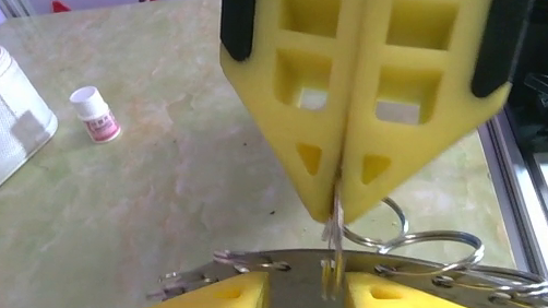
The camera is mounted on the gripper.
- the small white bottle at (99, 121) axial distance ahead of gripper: 29 cm
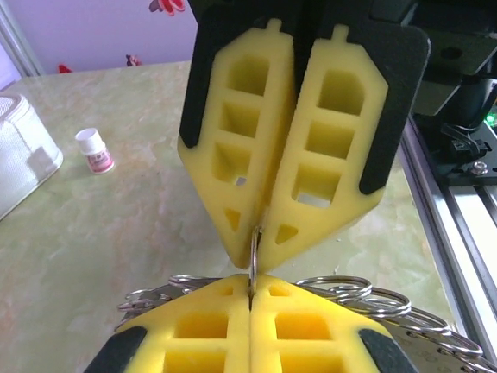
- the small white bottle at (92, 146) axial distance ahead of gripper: 28 cm
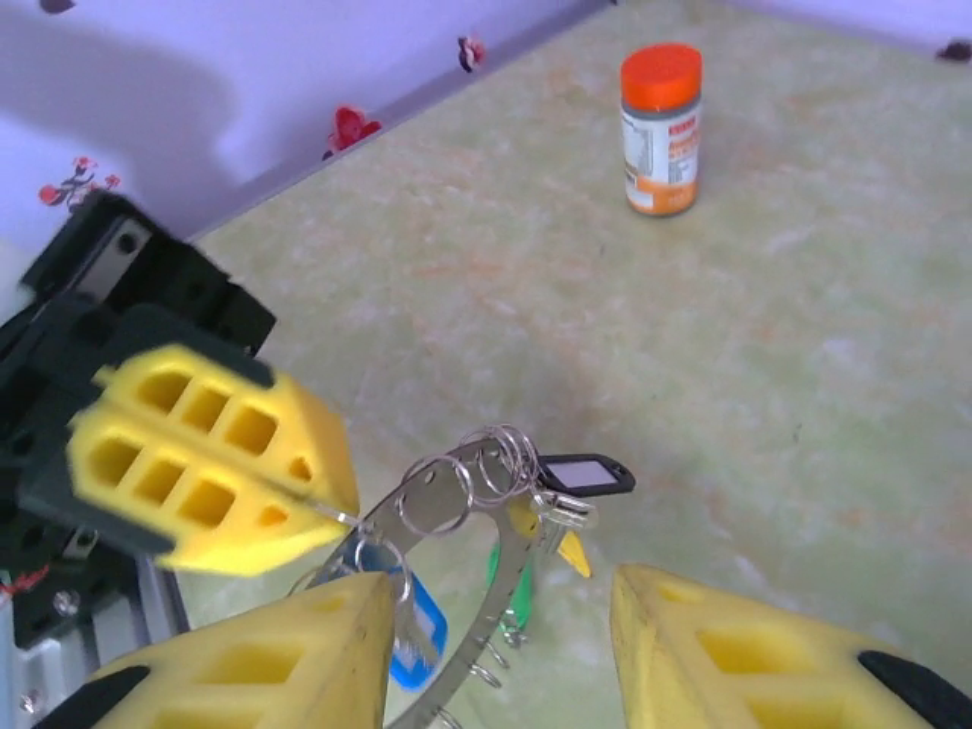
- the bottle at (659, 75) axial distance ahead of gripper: 35 cm
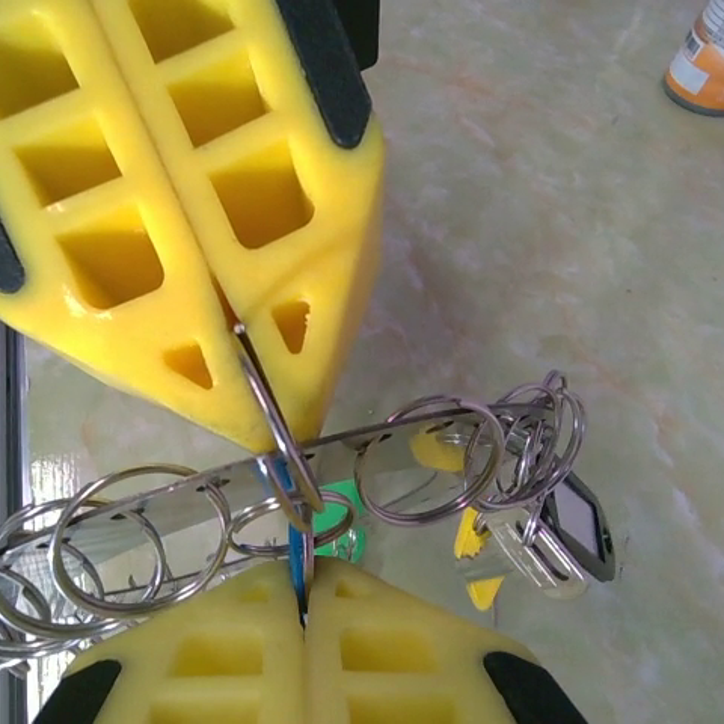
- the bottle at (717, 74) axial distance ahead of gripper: 31 cm
